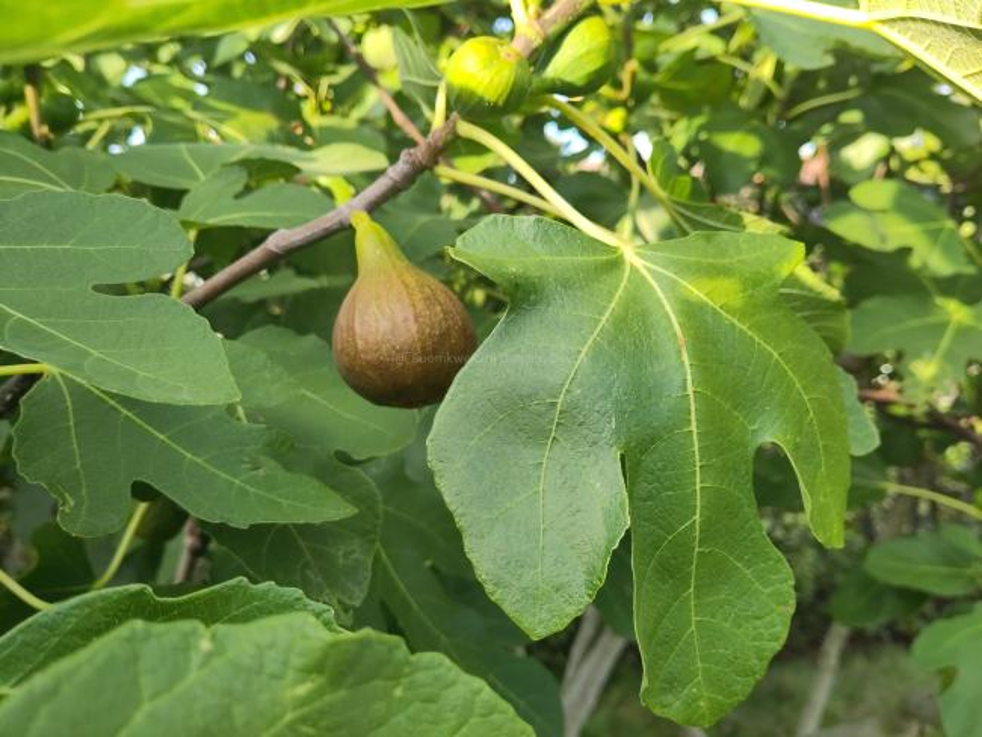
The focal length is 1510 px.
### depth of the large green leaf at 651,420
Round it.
around 46 cm

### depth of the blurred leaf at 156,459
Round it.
around 48 cm

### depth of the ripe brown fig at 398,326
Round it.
around 47 cm

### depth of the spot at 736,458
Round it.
around 46 cm

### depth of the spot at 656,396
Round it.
around 46 cm

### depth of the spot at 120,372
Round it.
around 41 cm

